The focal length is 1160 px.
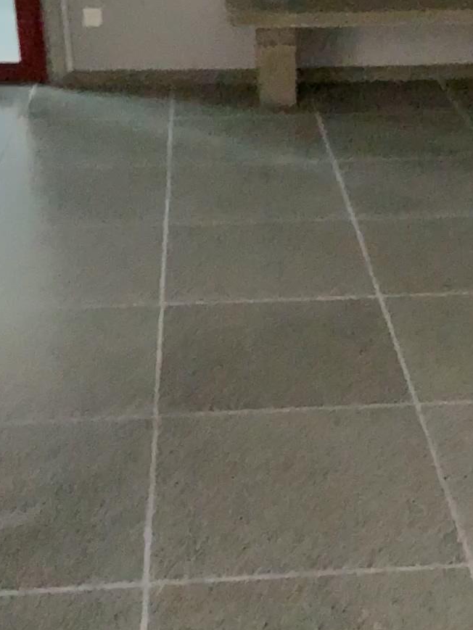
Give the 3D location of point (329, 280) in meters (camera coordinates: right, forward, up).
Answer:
(0.30, 3.74, 0.11)

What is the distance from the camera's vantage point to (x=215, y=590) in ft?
7.75

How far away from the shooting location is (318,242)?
13.2 ft

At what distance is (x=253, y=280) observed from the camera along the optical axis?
3.75 meters

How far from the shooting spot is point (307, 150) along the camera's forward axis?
4.92m

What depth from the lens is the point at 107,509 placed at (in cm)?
264

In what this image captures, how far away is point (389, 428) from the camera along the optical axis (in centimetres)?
293

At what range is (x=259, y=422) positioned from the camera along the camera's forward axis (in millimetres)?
2963

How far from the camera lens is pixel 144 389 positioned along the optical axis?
10.3 feet

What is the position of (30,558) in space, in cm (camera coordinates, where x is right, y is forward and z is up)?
(-44, 249, -52)

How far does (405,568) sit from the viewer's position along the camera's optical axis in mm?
2407
